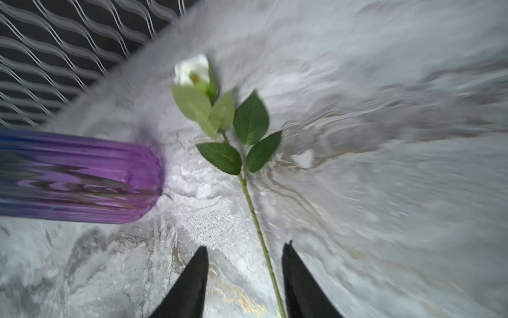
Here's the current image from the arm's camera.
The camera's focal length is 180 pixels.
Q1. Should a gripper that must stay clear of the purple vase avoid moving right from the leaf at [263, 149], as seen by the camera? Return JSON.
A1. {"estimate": "no"}

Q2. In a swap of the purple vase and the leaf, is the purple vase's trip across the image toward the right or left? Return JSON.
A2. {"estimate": "right"}

